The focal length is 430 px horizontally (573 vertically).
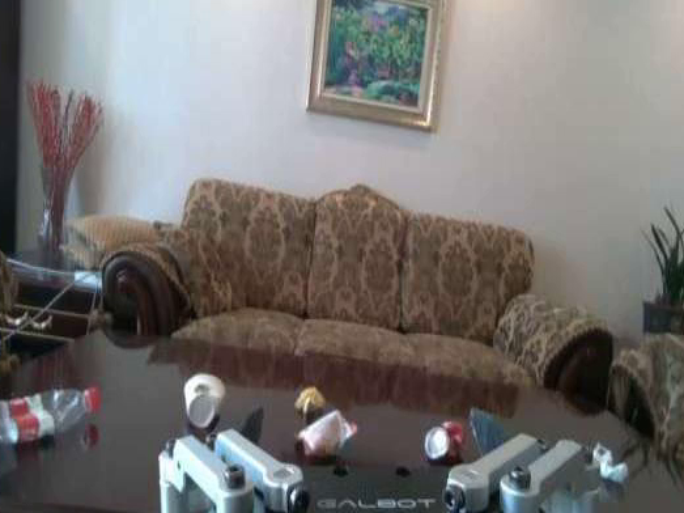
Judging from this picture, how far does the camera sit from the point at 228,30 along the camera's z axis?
107.35 inches

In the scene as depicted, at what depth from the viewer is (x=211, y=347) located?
1.42m

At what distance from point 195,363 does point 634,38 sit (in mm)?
3065

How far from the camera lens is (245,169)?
277.1cm

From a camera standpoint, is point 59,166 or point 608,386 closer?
point 608,386

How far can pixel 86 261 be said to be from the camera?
7.325 feet

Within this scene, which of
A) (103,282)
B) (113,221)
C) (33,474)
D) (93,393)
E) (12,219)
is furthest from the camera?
(12,219)

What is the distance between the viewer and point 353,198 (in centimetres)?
257.5

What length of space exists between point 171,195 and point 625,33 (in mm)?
3036

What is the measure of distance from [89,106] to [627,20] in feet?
11.32

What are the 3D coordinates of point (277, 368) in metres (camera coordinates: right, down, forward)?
(-0.200, 0.262, 1.322)

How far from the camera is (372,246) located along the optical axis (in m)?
2.50

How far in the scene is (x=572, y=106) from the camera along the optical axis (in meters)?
2.79

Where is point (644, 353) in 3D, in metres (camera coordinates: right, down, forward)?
(1.184, 0.287, 1.649)

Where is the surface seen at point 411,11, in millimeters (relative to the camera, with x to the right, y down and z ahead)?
(438, -1161, 2730)

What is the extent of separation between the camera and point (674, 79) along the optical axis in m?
2.79

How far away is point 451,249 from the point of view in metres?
2.48

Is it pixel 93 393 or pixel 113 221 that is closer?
pixel 93 393

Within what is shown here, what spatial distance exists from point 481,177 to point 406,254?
28.20 inches

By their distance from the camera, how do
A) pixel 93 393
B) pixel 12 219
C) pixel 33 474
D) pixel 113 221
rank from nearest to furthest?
1. pixel 33 474
2. pixel 93 393
3. pixel 113 221
4. pixel 12 219

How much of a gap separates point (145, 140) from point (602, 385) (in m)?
2.77

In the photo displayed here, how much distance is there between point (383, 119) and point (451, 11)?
26.17 inches

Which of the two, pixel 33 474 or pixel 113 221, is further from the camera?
pixel 113 221
